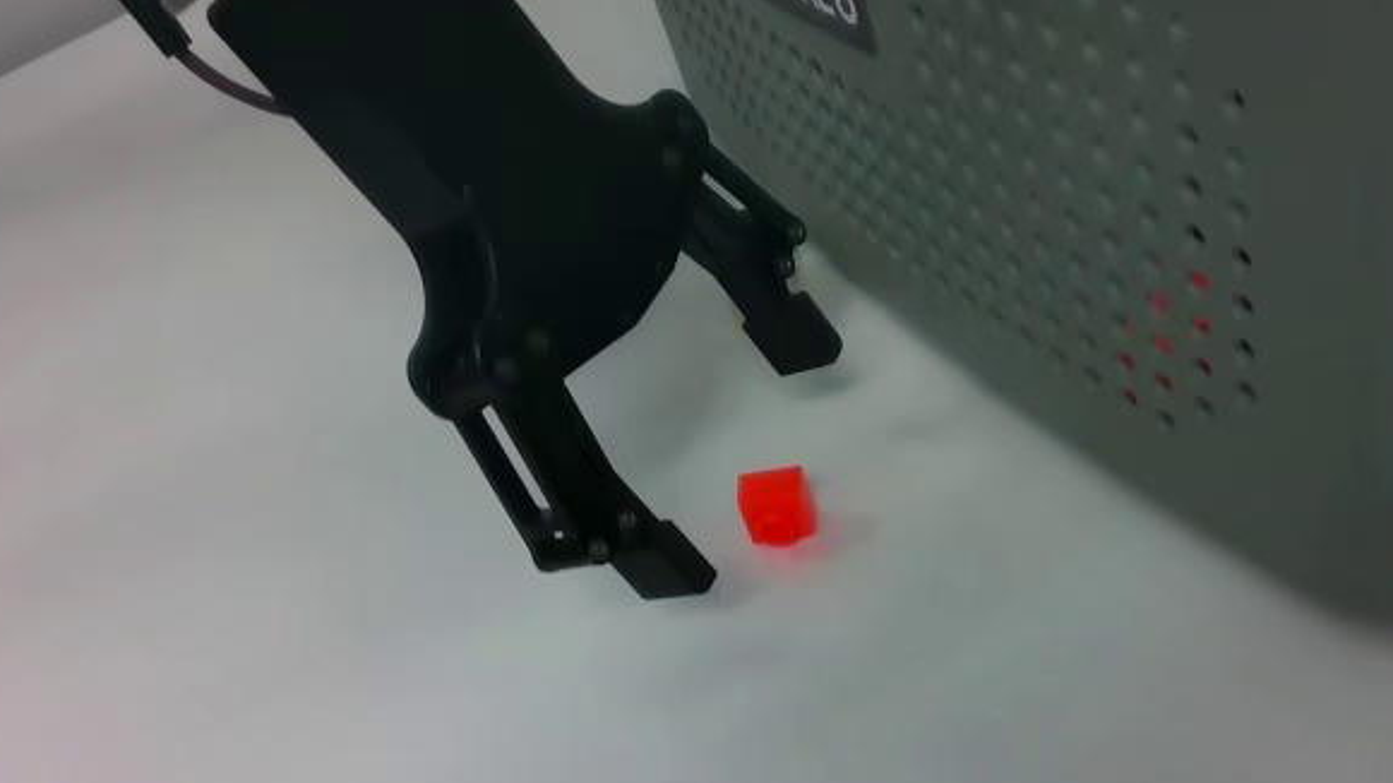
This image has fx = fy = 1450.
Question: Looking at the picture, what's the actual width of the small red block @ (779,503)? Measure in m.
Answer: Something like 0.019m.

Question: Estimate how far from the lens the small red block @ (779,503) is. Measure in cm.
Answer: That's 34.3cm.

